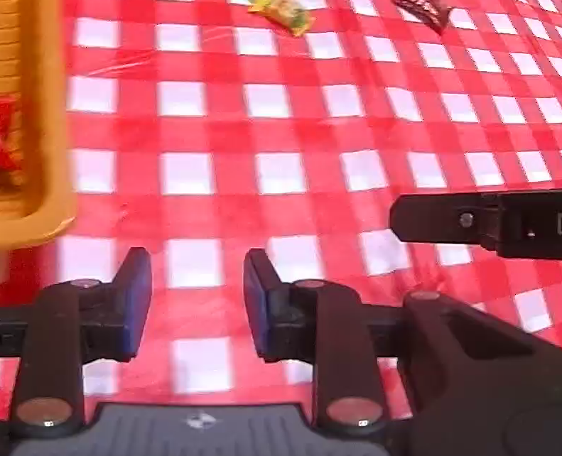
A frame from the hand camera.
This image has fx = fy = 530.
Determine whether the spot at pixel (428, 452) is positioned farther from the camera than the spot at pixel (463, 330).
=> No
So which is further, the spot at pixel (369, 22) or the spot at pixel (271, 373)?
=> The spot at pixel (369, 22)
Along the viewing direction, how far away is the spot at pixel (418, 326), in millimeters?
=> 91 millimeters
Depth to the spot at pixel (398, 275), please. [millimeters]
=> 311 millimeters
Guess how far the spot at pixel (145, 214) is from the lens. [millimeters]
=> 284 millimeters
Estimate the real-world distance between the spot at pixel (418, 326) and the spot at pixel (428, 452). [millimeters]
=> 35 millimeters
